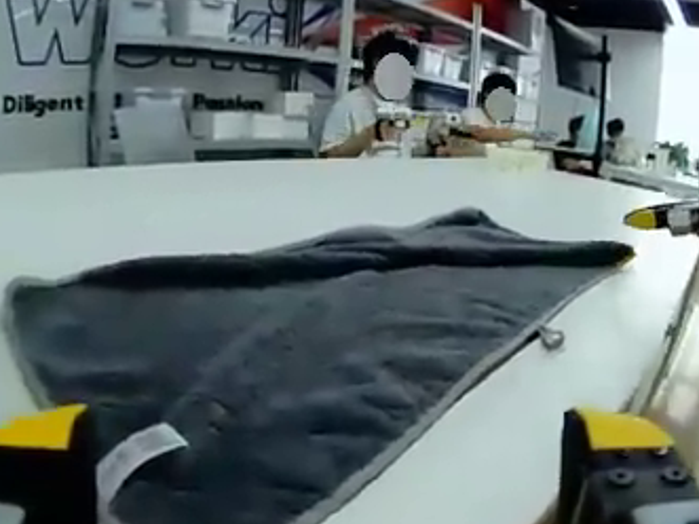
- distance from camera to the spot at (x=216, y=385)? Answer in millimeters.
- About 268 millimeters
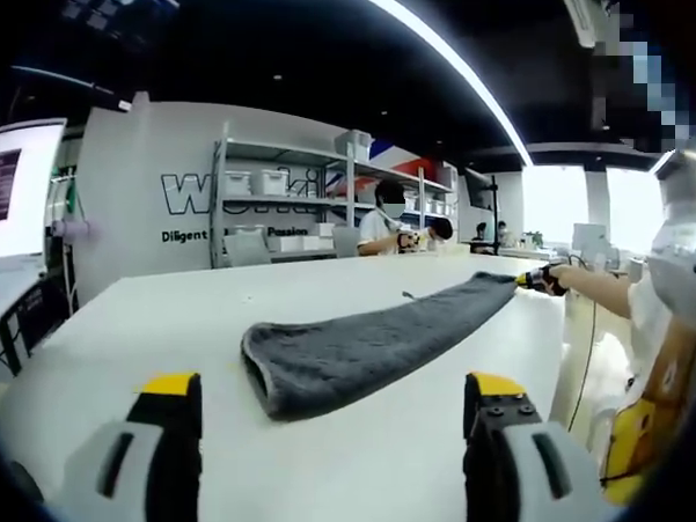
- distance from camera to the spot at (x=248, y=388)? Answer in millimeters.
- About 225 millimeters
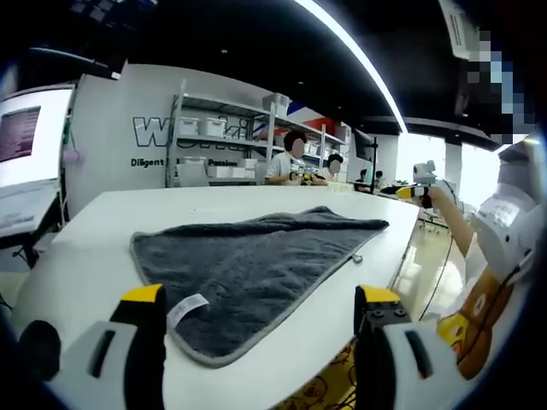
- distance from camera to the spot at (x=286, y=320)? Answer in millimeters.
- About 194 millimeters
